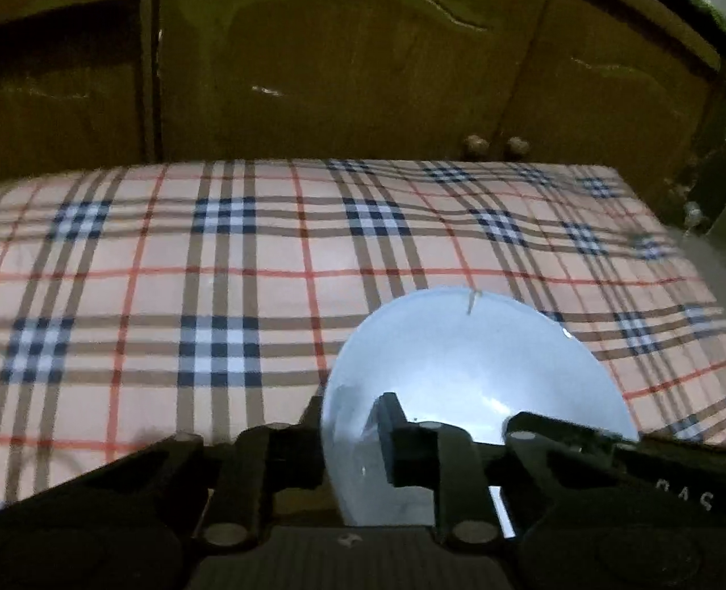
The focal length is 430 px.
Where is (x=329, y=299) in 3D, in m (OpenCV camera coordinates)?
(-0.019, 0.003, 0.239)

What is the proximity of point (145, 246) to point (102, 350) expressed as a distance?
0.076 meters

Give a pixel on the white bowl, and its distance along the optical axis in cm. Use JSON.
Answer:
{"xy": [474, 372], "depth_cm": 19.3}

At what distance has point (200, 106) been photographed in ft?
1.267

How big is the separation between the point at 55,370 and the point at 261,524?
0.172 meters

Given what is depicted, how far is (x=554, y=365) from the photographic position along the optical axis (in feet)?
0.591

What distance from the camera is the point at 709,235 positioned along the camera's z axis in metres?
1.639

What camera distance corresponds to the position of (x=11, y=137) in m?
0.337

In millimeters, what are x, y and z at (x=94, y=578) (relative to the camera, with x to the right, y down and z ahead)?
(-37, 39, 40)

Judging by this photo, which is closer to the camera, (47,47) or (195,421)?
(195,421)

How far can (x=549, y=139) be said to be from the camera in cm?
48.8

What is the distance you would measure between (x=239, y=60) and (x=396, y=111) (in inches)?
6.91

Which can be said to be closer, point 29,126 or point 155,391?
point 155,391

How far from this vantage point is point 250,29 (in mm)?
340

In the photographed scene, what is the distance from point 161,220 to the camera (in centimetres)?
25.1

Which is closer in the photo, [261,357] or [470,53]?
[261,357]

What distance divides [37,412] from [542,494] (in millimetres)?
207

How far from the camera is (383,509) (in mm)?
147
